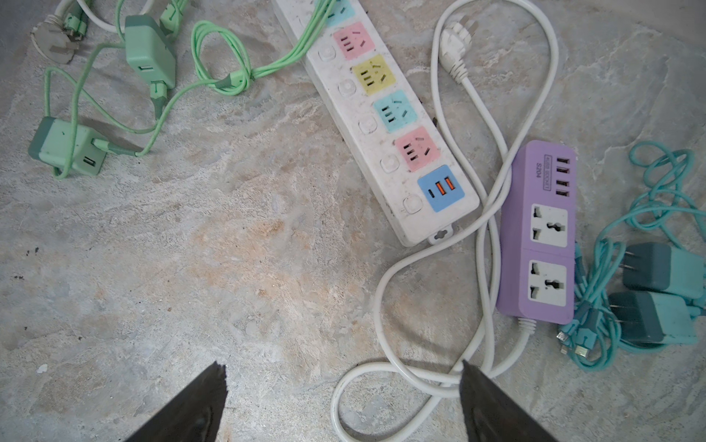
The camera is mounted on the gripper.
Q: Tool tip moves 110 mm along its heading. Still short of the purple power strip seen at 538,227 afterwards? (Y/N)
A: Y
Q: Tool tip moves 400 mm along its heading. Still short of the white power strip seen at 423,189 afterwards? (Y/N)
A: N
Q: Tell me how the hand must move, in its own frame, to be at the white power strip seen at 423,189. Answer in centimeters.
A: 8.1 right, 2.1 up and 16.4 forward
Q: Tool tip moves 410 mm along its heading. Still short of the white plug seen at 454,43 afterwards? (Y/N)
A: N
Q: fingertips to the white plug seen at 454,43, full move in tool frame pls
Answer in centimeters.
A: 12.7 right, 14.2 up and 26.3 forward
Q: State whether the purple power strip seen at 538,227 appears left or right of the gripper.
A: right
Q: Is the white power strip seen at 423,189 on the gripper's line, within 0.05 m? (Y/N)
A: N
